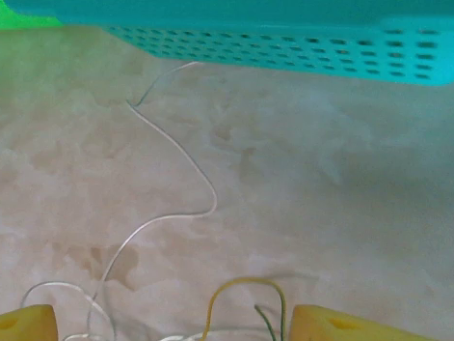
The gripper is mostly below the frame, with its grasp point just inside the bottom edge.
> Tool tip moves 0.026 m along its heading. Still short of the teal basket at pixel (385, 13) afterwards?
Yes
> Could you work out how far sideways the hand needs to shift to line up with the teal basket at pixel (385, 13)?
Right: 60 mm
